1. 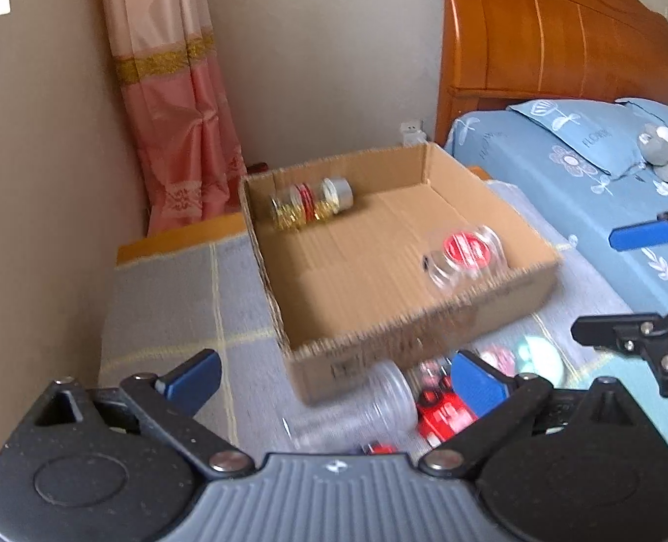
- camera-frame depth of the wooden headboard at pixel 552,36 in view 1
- About 35.3 in.
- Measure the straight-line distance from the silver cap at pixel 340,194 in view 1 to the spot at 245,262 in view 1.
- About 5.1 in.
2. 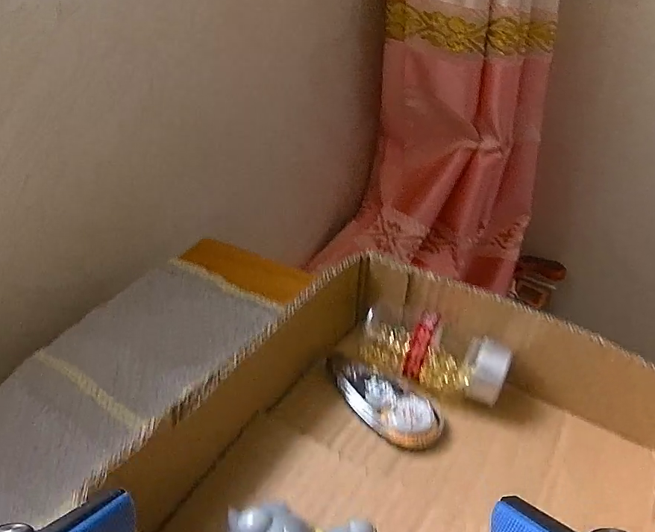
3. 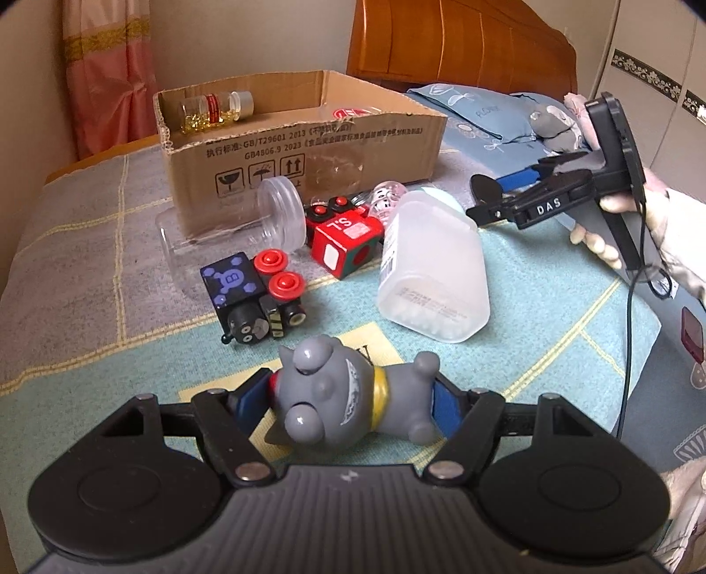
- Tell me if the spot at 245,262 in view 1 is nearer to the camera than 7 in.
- Nope.
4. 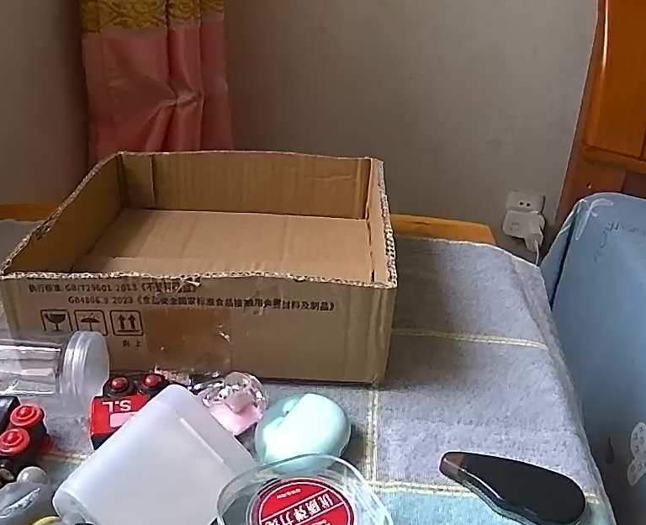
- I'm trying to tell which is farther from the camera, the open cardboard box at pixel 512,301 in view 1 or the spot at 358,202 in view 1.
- The spot at 358,202 in view 1.
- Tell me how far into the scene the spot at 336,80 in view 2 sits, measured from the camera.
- About 28.7 in.
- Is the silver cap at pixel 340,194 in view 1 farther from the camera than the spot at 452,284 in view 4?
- Nope.
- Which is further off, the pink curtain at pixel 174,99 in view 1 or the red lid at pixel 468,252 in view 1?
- The pink curtain.
